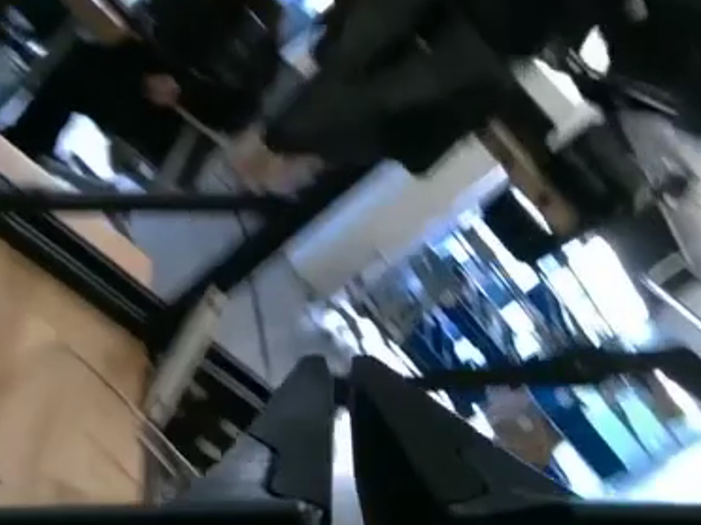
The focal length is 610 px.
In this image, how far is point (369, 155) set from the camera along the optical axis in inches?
8.70

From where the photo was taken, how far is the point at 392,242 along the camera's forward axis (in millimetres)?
4936

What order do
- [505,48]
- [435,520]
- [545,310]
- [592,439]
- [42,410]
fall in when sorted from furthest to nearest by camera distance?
[545,310]
[592,439]
[42,410]
[505,48]
[435,520]

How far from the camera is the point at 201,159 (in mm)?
1885

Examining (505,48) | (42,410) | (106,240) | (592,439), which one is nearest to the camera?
(505,48)

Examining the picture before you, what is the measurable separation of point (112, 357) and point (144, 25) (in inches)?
56.33

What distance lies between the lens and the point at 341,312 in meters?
4.896

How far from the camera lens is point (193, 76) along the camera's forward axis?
1.777 meters

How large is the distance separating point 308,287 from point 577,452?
2.318 m

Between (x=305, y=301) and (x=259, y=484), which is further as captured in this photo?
(x=305, y=301)

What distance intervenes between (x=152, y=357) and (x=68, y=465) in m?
0.211

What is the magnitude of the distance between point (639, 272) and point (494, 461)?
548.6 centimetres

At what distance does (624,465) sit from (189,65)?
4.090 metres

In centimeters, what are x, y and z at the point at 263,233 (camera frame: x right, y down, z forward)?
(-9.2, -3.0, 63.6)

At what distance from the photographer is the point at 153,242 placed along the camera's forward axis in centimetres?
317.9

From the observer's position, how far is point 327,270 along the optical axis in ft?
16.310

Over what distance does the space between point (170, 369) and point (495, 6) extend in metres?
0.500

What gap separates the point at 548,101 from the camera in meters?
0.233

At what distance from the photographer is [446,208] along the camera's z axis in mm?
4927

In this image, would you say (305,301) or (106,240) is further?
(305,301)

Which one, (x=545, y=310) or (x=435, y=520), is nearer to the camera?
(x=435, y=520)

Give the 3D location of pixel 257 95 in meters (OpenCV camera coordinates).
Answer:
(-0.280, -0.498, 1.822)

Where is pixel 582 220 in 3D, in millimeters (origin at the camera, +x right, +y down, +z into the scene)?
(84, -15, 235)
